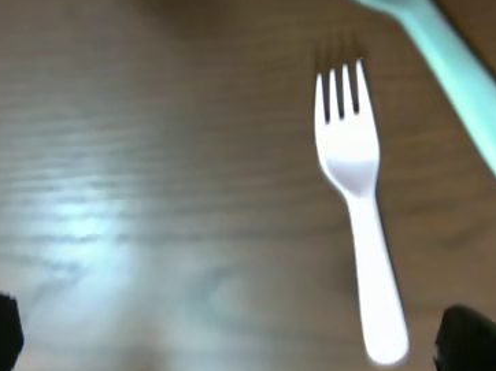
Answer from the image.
The white fork near (x=366, y=229) sits 126 millimetres from the gripper's fingertips.
For alignment with the teal fork near (x=448, y=52), the direction of travel is right.
For pointing at the teal fork near (x=448, y=52), the required shift in the wrist image is up.
